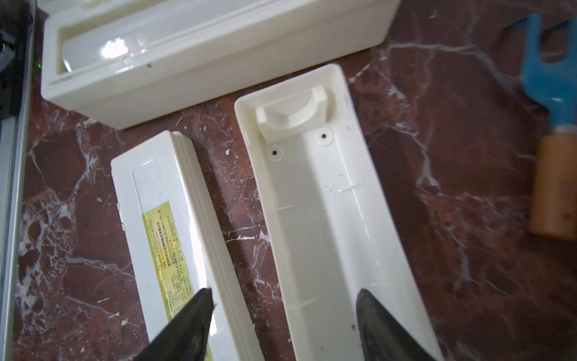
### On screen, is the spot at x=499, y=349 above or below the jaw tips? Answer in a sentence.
The spot at x=499, y=349 appears below the jaw tips in the camera image.

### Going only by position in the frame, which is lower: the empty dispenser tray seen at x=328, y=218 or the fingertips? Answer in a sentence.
In the frame, the fingertips appear lower than the empty dispenser tray seen at x=328, y=218.

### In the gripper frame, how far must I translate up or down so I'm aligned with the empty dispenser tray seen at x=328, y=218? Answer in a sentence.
The TCP, moving up or down in the end effector's frame to center on the empty dispenser tray seen at x=328, y=218, needs to go 3.4 cm down.

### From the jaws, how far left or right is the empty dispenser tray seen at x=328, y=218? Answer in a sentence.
Measured sideways from the fingers, the position of the empty dispenser tray is 4.5 cm right.

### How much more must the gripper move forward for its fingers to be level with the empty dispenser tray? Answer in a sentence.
The remaining forward travel before the fingers are even with the empty dispenser tray is 10.4 cm.

